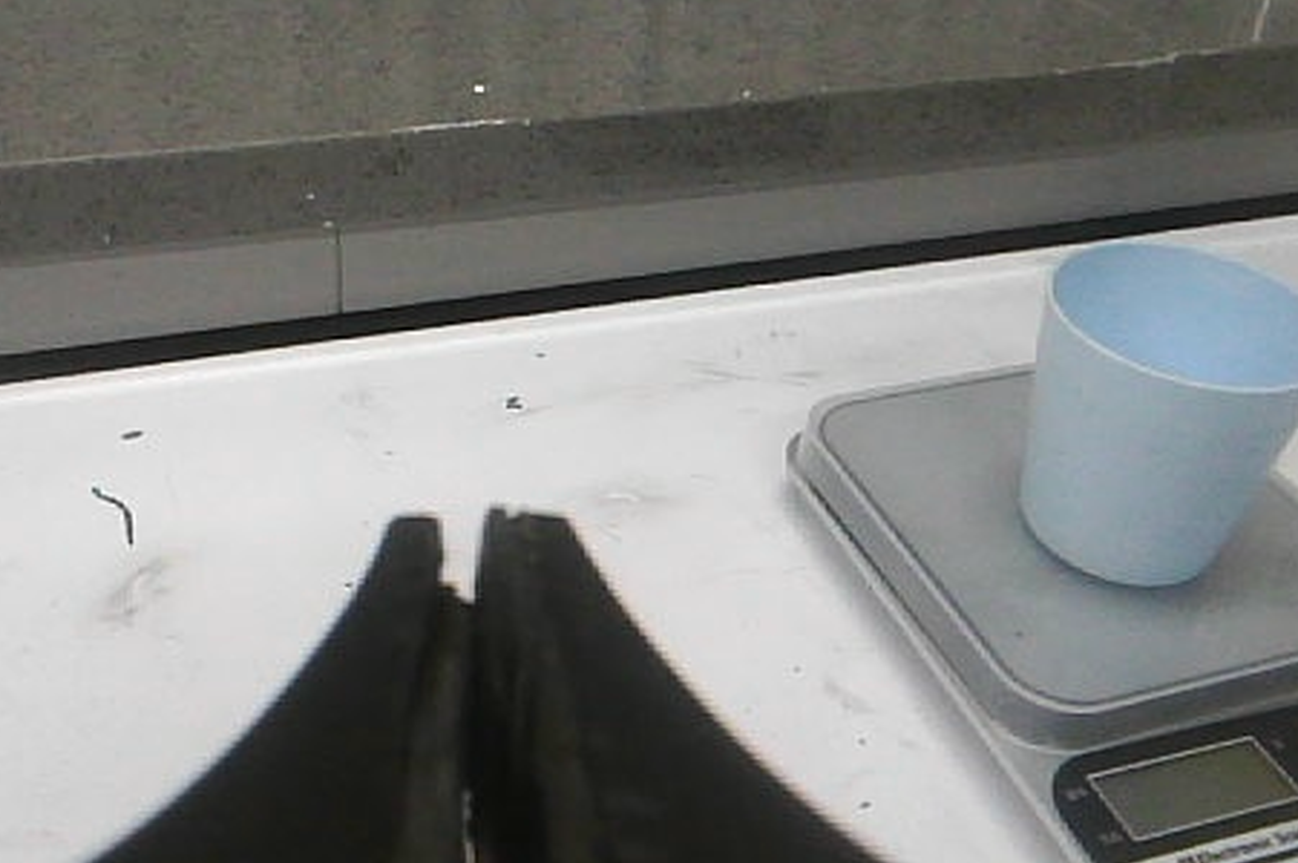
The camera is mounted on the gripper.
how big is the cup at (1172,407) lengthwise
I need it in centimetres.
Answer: 10.0 centimetres
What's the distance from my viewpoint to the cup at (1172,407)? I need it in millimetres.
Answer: 372 millimetres
